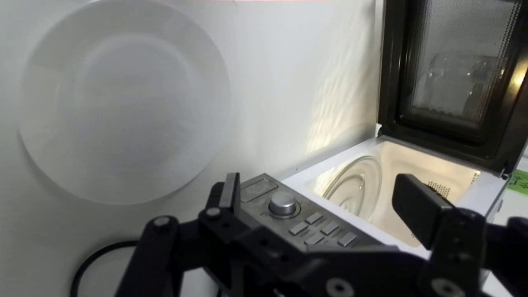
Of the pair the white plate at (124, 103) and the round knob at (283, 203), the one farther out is the round knob.
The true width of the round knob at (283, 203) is 3.1 cm.
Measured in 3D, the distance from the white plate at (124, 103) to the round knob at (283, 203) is 19.8 cm.
